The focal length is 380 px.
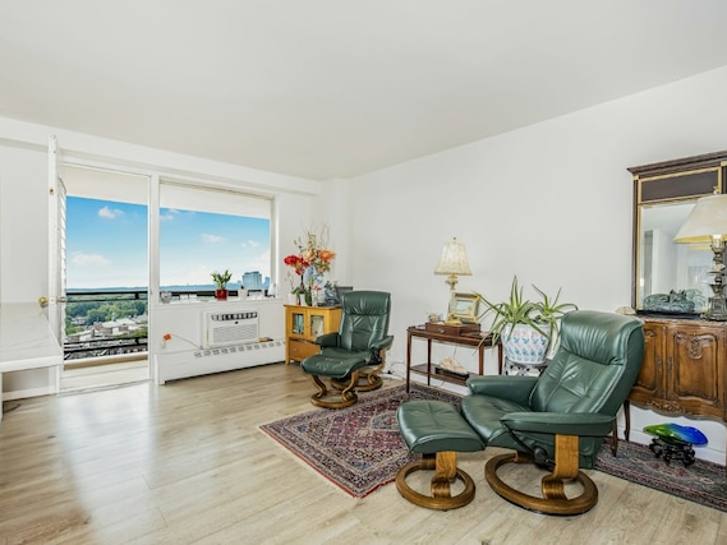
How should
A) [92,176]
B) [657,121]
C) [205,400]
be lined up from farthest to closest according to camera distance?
1. [92,176]
2. [205,400]
3. [657,121]

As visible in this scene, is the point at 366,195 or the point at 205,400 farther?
the point at 366,195

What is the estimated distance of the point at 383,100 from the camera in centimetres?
298

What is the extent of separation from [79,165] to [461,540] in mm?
4690

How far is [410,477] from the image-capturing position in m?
2.31

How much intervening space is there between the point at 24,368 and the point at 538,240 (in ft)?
11.6

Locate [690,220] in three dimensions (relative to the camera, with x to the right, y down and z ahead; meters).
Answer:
(1.97, -0.32, 2.32)

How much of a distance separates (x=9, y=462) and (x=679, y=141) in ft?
16.4

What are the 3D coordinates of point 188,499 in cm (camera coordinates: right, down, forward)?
(-97, 125, 206)

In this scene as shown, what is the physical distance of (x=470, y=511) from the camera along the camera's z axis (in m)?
2.00

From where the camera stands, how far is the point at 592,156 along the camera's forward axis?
311 centimetres

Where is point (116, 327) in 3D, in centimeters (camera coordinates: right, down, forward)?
(-353, 78, 531)

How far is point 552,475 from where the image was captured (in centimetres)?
205

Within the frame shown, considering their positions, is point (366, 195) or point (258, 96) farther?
point (366, 195)

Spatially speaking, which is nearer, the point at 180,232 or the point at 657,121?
the point at 657,121

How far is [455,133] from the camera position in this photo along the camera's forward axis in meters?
3.70

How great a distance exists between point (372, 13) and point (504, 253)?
2454 millimetres

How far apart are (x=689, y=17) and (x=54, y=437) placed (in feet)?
15.9

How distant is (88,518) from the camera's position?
1878 mm

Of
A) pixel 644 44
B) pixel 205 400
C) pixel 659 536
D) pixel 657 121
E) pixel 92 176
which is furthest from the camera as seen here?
pixel 92 176

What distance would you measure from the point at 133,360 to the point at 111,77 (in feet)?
13.0

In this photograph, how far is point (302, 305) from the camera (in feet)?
16.3

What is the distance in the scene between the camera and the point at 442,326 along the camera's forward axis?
3.63 meters
